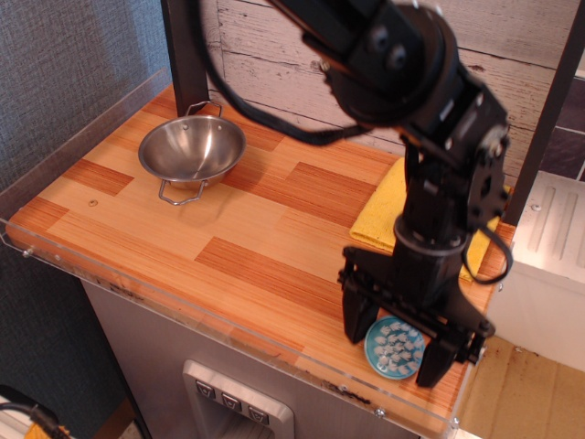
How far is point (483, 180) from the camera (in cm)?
26.6
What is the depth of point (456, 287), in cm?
33.8
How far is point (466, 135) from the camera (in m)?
0.242
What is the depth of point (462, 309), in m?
0.324
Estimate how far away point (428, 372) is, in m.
0.341
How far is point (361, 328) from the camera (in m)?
0.377
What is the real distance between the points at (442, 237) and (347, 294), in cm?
8.9
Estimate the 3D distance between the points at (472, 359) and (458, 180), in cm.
11.0
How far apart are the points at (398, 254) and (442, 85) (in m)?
0.140
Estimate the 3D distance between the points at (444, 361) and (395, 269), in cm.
6.2
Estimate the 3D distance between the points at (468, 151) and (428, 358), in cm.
14.3
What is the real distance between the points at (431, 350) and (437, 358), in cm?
0.5
